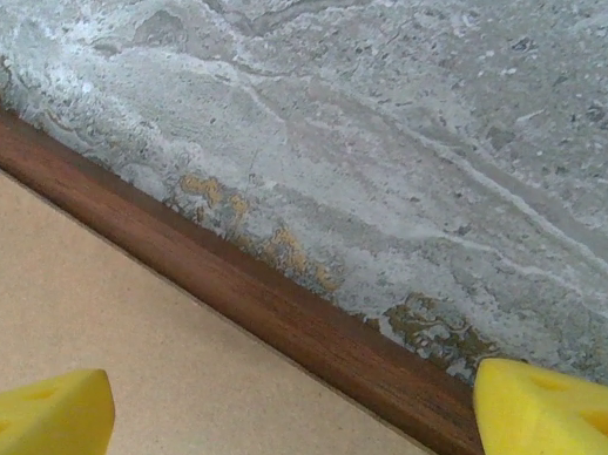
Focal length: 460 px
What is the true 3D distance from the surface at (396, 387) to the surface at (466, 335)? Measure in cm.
2.2 cm
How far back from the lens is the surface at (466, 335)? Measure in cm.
11.1 cm
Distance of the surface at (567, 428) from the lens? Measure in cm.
6.7 cm
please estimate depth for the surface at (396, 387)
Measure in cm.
10.4 cm
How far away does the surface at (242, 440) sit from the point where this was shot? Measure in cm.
12.5 cm
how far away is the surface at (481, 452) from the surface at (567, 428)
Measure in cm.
3.6 cm
